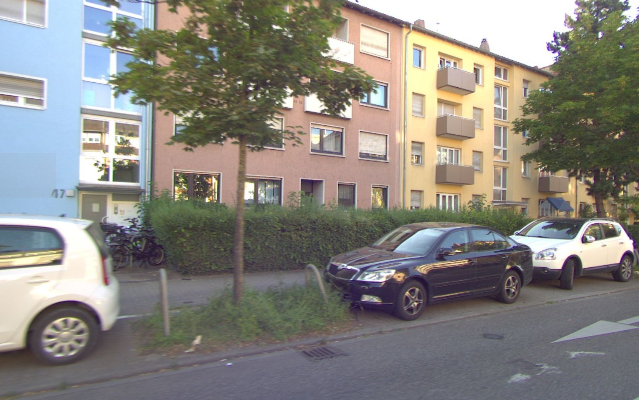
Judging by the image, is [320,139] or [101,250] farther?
[320,139]

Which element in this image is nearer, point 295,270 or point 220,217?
point 220,217

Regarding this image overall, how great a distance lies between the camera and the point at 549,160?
12529mm

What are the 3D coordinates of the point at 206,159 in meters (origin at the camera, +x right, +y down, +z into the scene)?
(-4.89, -1.68, 16.14)

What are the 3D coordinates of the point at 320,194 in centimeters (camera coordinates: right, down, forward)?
(6, -28, 1922)

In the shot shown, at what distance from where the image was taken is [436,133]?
76.7 ft

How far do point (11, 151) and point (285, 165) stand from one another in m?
10.5

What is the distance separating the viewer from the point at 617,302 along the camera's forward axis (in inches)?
290

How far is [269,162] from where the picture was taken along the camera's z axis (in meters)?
17.7

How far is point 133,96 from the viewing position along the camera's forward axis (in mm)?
4894

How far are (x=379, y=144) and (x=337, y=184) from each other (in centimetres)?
342

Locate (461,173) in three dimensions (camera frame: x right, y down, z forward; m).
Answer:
(8.62, -1.55, 23.36)

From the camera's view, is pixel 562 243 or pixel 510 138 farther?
pixel 510 138

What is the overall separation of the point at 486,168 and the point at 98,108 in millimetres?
22959

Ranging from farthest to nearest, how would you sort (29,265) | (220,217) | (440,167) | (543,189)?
(543,189) → (440,167) → (220,217) → (29,265)

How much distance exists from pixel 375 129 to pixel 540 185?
15339 mm

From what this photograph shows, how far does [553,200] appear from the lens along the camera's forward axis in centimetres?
2808

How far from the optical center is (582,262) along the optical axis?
921 cm

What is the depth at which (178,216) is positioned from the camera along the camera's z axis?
8491mm

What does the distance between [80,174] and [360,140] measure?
13.3 metres

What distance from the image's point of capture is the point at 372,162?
826 inches

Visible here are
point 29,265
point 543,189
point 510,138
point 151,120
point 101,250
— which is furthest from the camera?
point 543,189

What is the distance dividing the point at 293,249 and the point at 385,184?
12588 mm
